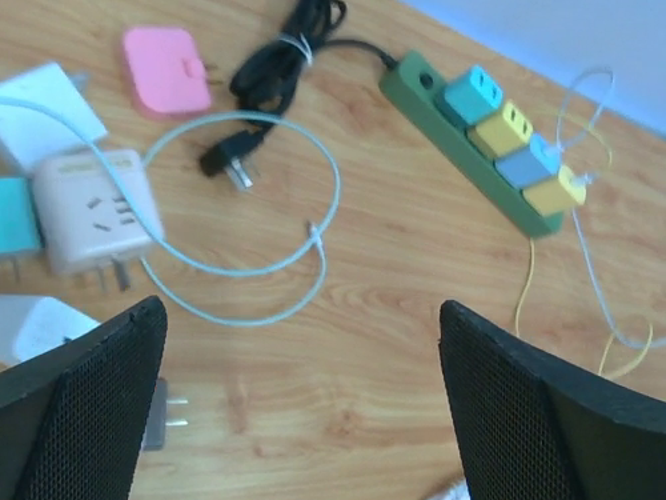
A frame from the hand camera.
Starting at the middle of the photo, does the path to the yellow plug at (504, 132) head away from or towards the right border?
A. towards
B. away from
A
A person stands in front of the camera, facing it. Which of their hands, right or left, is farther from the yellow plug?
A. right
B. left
A
